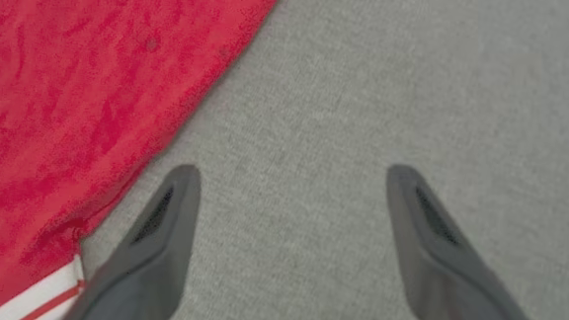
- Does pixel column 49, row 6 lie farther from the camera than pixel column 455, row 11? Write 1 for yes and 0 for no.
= 0
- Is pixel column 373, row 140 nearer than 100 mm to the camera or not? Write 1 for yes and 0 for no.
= 0
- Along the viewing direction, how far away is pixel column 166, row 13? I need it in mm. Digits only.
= 269
